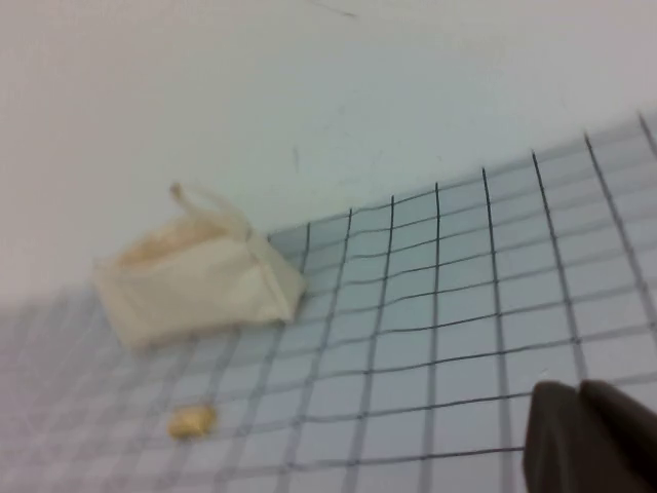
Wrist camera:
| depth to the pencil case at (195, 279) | 541 mm. |
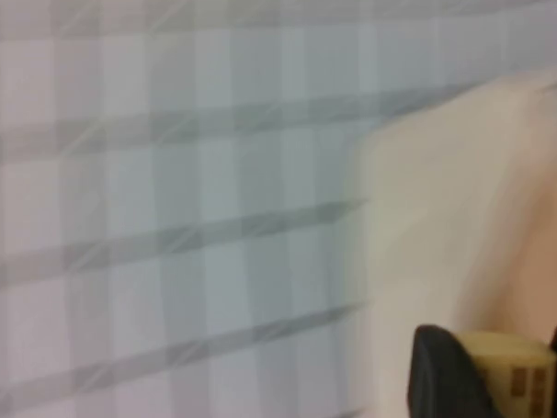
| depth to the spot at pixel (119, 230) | 270 mm. |
